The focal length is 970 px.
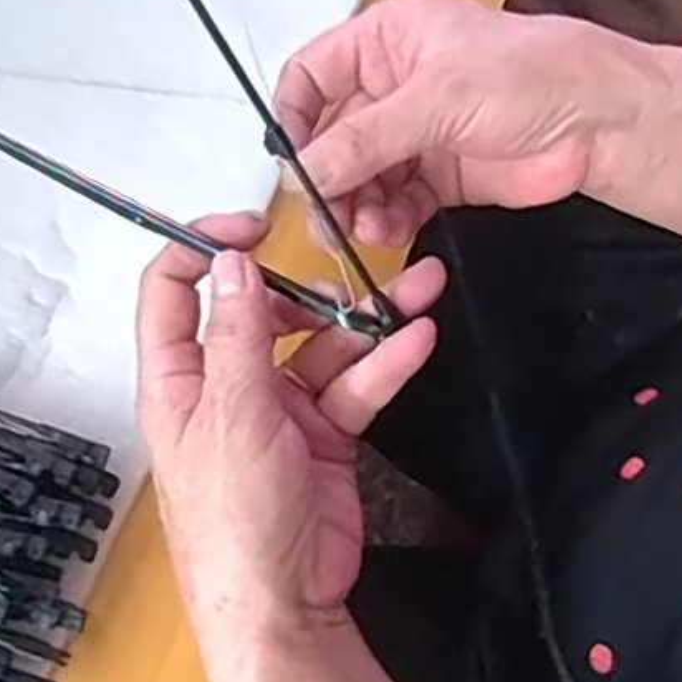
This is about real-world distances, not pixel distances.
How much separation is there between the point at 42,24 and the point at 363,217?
7.82 inches

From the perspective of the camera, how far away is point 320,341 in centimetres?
35.0

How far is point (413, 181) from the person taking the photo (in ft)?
1.260

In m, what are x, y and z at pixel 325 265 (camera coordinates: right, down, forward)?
(-0.006, -0.026, 0.340)

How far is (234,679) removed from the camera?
29.4 centimetres

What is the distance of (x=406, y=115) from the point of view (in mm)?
326

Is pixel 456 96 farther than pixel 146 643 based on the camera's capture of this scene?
No

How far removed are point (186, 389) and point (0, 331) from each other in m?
0.112

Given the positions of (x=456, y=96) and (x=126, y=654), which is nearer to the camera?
(x=456, y=96)

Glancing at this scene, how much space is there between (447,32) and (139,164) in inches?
6.04

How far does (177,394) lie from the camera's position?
0.319 m

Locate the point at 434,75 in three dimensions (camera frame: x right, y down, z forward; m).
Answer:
(0.031, -0.089, 0.326)

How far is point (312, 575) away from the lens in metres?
0.309

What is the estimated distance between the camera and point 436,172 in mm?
386

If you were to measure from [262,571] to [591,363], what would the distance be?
0.241 meters

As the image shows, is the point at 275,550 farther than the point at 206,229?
No

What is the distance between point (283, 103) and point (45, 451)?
155 mm

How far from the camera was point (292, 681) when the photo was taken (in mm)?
294

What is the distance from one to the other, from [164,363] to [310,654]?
0.107 m

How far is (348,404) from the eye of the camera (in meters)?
0.335

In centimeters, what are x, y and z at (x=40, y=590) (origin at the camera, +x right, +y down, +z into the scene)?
(-10.6, 8.8, 33.7)
